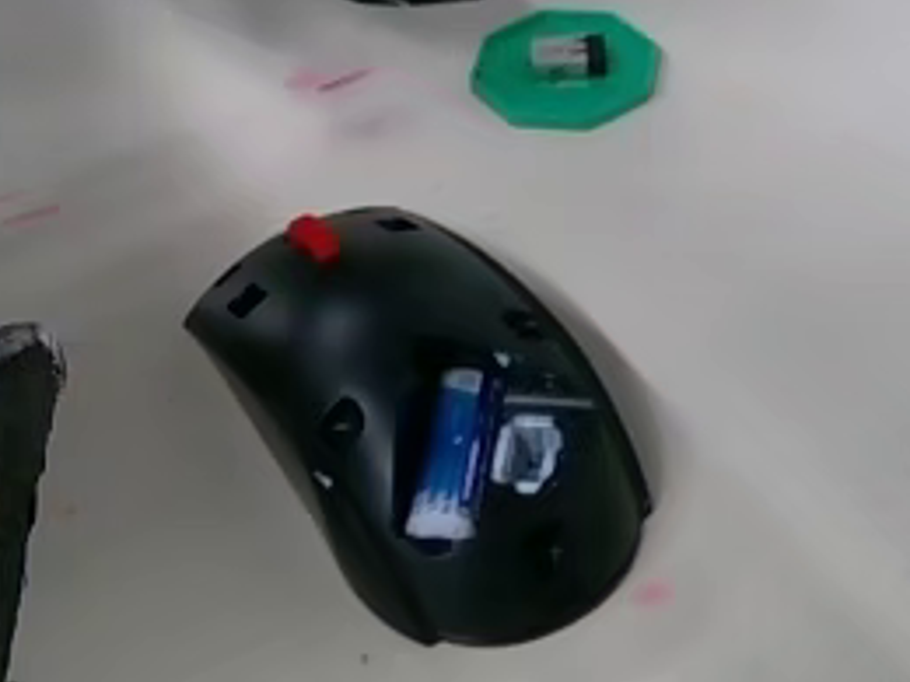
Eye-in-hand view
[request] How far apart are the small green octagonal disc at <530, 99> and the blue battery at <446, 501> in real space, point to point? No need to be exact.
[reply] 0.13 m.
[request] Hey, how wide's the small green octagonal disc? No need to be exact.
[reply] 0.05 m.
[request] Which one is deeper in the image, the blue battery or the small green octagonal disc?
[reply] The small green octagonal disc.
